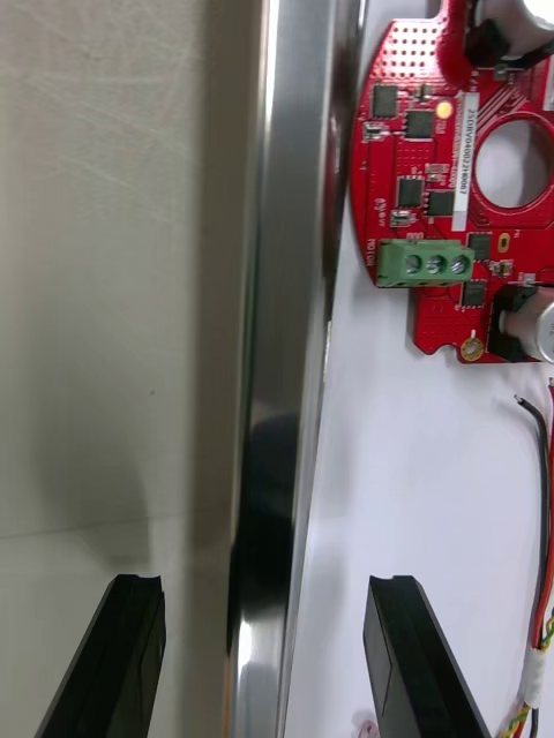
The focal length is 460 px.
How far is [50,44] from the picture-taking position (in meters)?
0.08

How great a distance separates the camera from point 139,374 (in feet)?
0.33

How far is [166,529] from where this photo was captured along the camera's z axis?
4.37 inches

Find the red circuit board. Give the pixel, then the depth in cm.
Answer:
(461,195), 10.1 cm

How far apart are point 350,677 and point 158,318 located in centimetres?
12.6

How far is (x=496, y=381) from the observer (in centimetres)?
12.6

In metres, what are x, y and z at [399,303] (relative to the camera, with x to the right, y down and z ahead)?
(0.033, -0.016, 0.112)

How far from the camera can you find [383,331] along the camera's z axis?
0.370ft

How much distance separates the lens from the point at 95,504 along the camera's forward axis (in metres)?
0.10

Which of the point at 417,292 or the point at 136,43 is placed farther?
the point at 417,292

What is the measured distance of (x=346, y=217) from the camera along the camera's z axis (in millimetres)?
102

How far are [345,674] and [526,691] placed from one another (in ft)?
0.25

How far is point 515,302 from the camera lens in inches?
4.00

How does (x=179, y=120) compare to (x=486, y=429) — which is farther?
(x=486, y=429)

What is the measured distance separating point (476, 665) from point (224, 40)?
0.652 feet

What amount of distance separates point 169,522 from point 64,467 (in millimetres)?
28

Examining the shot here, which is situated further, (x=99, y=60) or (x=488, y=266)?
(x=488, y=266)

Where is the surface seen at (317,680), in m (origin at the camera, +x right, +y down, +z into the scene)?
(0.016, 0.096, 0.138)
